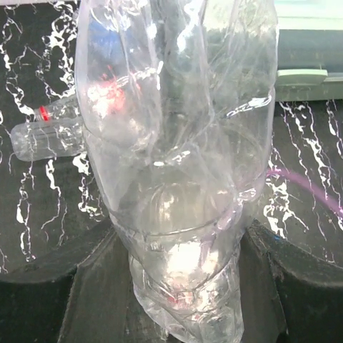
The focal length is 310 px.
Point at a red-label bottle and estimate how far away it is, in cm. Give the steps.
Pixel: (44, 132)
Opposite edges: (45, 121), (49, 157)
Apparent span = √((49 - 45)² + (157 - 121)²) = 36 px
Physical span ≈ 6.0 cm
Depth = focal length × physical span / apparent span = 310 × 6.0 / 36 = 51.7 cm
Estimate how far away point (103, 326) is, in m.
0.086
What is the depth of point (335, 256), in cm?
56.3
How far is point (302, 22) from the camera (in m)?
0.430
